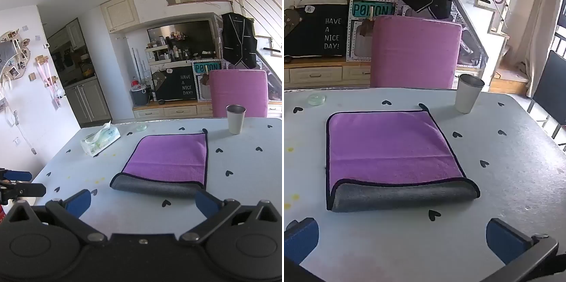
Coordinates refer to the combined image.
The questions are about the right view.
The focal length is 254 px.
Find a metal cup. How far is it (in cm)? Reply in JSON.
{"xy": [468, 93], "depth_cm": 71.8}
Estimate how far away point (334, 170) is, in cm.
51.0
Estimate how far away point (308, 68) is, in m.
2.063
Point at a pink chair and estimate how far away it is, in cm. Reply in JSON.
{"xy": [415, 52], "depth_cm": 197.4}
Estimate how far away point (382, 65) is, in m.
1.955
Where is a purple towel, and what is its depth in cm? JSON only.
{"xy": [389, 148], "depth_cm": 58.8}
